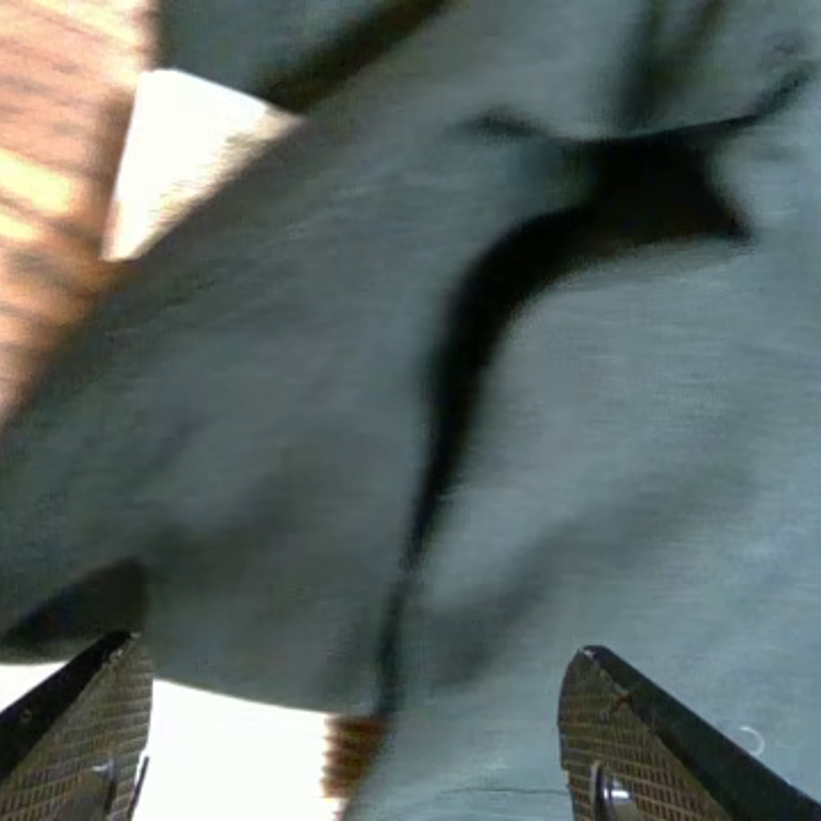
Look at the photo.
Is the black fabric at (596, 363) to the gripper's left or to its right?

The black fabric at (596, 363)? right.

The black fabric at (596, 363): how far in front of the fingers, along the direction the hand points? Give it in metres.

Estimated 0.062 m.

